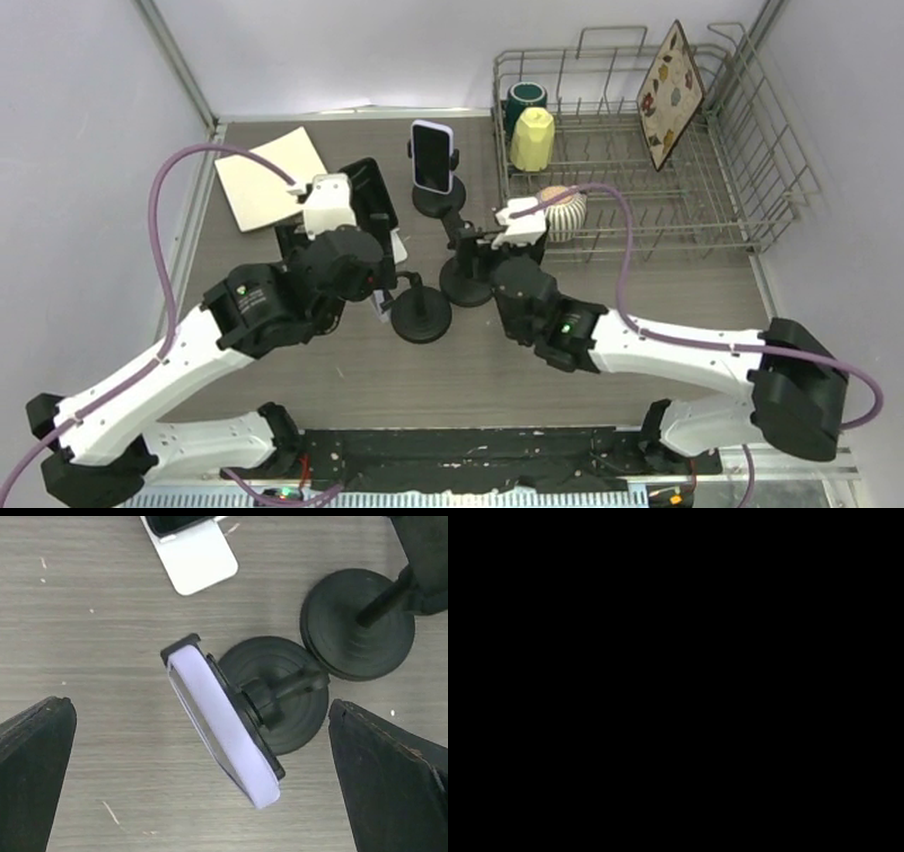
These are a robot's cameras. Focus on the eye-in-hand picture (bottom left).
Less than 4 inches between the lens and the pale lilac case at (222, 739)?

No

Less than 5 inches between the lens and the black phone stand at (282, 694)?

No

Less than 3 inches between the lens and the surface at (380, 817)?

No

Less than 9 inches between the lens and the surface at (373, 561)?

No

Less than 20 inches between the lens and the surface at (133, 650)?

Yes

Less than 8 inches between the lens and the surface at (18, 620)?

No

